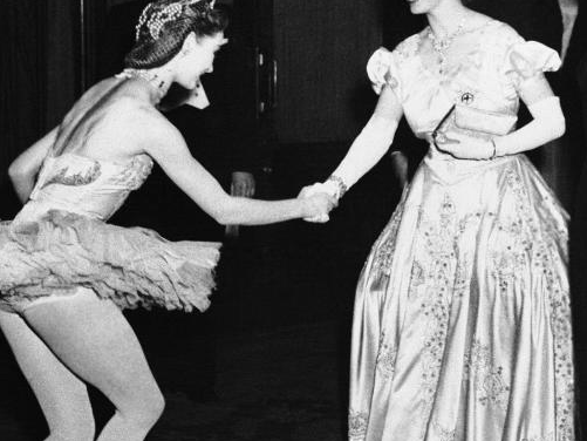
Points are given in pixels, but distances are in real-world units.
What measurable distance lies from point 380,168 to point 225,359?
1.38 m

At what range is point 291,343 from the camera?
6493mm

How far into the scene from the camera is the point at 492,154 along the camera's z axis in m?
3.59

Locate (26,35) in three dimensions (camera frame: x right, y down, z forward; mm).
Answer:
(-1116, -771, 5424)

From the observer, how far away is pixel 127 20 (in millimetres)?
4835

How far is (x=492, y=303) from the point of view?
3.62 metres

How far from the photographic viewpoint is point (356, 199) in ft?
22.3

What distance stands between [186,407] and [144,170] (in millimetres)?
2123

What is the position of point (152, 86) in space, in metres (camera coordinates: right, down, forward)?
(-0.36, -0.35, 3.35)

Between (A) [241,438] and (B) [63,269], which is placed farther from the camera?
(A) [241,438]

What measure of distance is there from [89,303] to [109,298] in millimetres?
62

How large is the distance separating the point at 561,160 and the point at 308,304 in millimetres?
1947

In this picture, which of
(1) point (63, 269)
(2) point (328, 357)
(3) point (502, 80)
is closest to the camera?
(1) point (63, 269)

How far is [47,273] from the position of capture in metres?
3.09

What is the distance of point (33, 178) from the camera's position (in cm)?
346

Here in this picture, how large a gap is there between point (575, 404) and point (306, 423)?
5.41 feet

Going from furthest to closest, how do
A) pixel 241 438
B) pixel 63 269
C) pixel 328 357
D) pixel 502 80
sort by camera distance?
pixel 328 357
pixel 241 438
pixel 502 80
pixel 63 269

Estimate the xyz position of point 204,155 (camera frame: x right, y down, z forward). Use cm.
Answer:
(-35, -25, 506)

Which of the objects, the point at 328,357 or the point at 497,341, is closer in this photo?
the point at 497,341

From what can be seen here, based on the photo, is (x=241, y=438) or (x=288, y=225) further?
(x=288, y=225)

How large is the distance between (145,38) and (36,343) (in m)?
0.83

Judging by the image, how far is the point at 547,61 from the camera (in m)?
3.60

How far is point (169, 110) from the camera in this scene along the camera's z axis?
499 centimetres
